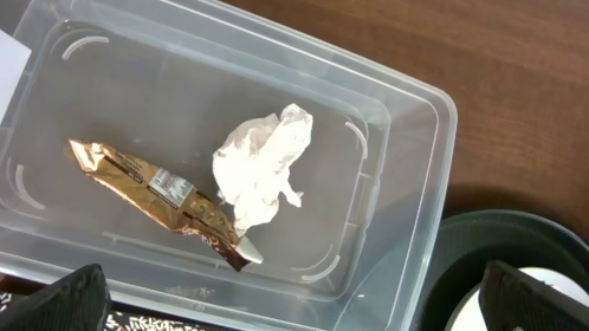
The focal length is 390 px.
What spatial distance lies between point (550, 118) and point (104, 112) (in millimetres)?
449

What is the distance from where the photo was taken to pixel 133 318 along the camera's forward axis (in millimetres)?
317

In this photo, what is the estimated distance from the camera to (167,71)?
1.077ft

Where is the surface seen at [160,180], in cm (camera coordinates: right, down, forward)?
(-10.5, 1.1, 30.1)

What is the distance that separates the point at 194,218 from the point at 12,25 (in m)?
0.19

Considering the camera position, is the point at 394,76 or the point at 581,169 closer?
the point at 394,76

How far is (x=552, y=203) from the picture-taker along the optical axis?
1.339ft

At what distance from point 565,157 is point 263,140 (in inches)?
13.46

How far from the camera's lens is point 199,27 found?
284mm

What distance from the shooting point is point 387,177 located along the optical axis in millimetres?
347

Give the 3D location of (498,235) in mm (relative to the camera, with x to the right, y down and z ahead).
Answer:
(207, 71, 390)

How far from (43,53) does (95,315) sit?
298 millimetres

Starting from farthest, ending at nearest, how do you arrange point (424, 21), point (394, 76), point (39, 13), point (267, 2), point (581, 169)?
point (581, 169)
point (424, 21)
point (267, 2)
point (39, 13)
point (394, 76)

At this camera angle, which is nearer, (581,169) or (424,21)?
(424,21)

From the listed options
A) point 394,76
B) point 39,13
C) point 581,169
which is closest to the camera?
point 394,76

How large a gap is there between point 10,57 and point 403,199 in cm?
30.4

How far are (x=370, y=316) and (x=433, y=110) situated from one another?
0.16 meters

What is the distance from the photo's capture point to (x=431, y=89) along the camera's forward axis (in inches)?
10.62

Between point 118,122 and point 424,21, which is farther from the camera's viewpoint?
point 424,21

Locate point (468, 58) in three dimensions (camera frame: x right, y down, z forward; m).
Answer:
(0.184, -0.113, 0.396)

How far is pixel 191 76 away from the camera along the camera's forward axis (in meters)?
0.33

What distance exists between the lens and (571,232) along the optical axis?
0.39m

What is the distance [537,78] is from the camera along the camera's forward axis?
0.41m
